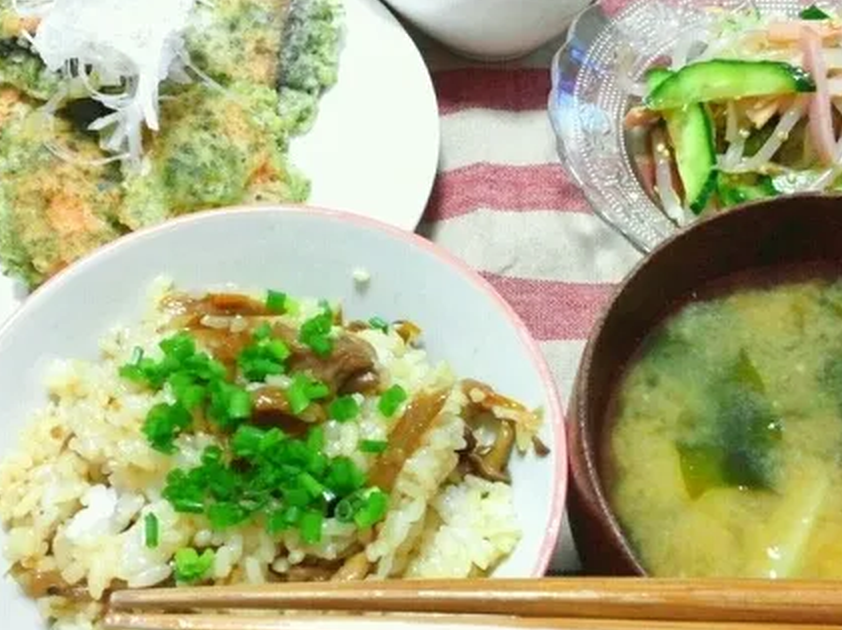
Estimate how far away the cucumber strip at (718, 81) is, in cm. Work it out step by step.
Edge pixels: (644, 98), (809, 77)
Real size ≈ 4.7 cm
Size in the image = √((809 − 644)² + (98 − 77)²) = 166 px
Focal length ≈ 1180 px
Depth = focal length × real size ÷ size in the image = 1180 × 4.7 ÷ 166 = 33.4 cm
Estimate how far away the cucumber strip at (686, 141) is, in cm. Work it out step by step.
Edge pixels: (651, 71), (700, 212)
Real size ≈ 4.2 cm
Size in the image = √((700 − 651)² + (212 − 71)²) = 149 px
Depth = focal length × real size ÷ size in the image = 1180 × 4.2 ÷ 149 = 33.3 cm
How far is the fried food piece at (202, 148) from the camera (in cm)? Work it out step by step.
Edge pixels: (123, 184), (308, 184)
Real size ≈ 5.2 cm
Size in the image = 308 − 123 = 185 px
Depth = focal length × real size ÷ size in the image = 1180 × 5.2 ÷ 185 = 33.2 cm
